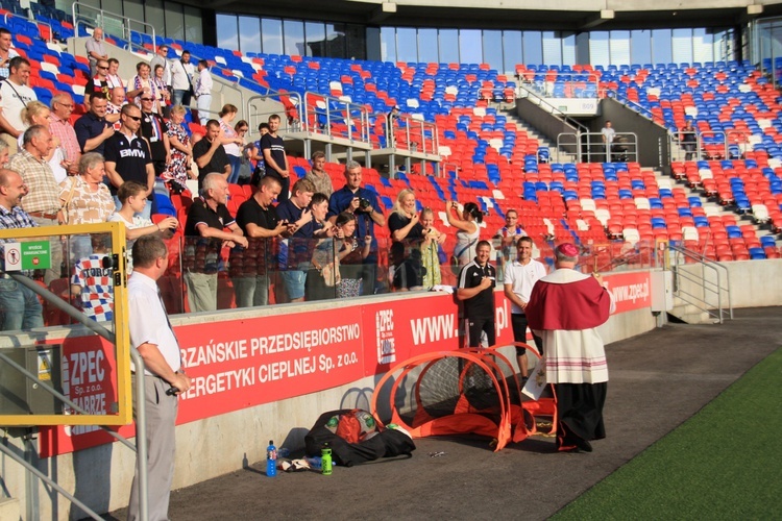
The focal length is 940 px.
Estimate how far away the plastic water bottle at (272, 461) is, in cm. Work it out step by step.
Opposite edges: (272, 440), (270, 477)
Real size ≈ 29.9 cm
Size in pixels = √((272 − 270)² + (477 − 440)²) = 37 px
Distance = focal length × real size ÷ size in pixels = 940 × 29.9 ÷ 37 = 759.6 cm
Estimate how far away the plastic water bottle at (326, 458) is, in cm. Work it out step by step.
Opposite edges: (326, 444), (327, 475)
Real size ≈ 24.8 cm
Size in pixels = √((327 − 326)² + (475 − 444)²) = 31 px
Distance = focal length × real size ÷ size in pixels = 940 × 24.8 ÷ 31 = 752.0 cm
